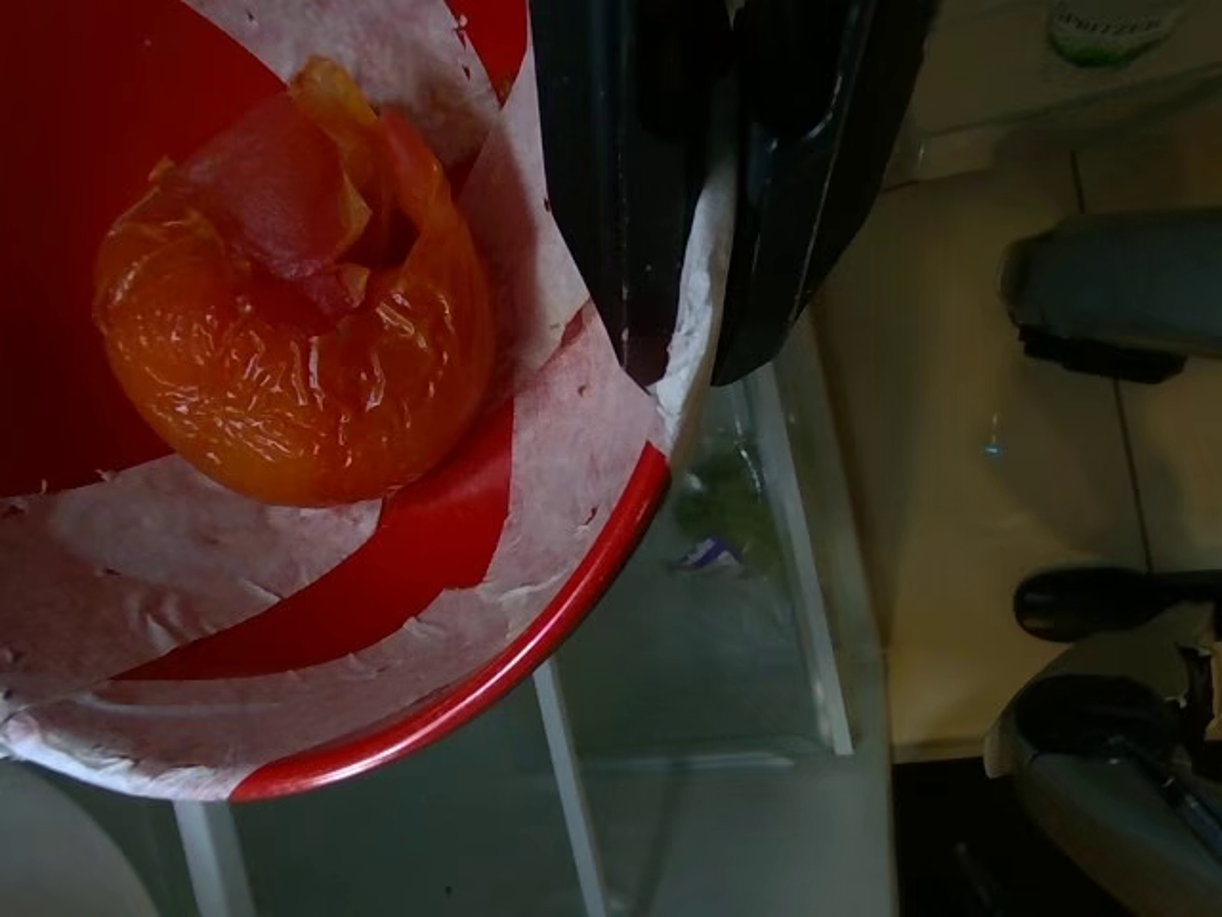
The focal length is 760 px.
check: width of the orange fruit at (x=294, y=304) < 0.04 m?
No

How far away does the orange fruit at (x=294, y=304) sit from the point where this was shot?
Approx. 0.122 m

